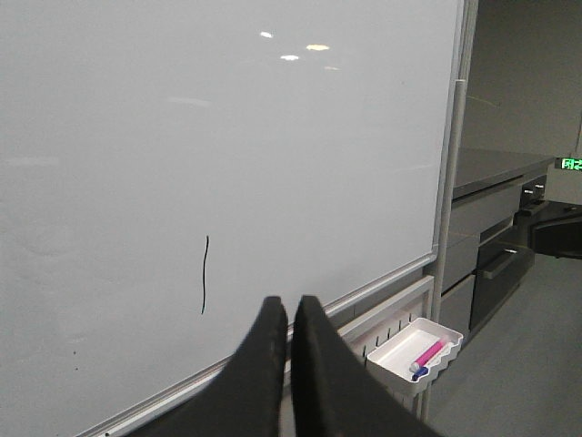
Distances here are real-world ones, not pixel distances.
As the crow flies, pixel 197,120 to pixel 174,15 is 8.2 centimeters.
The depth at pixel 426,344 is 77.5 centimeters.
Looking at pixel 394,201 and pixel 15,217, the camera sits closer to pixel 15,217.
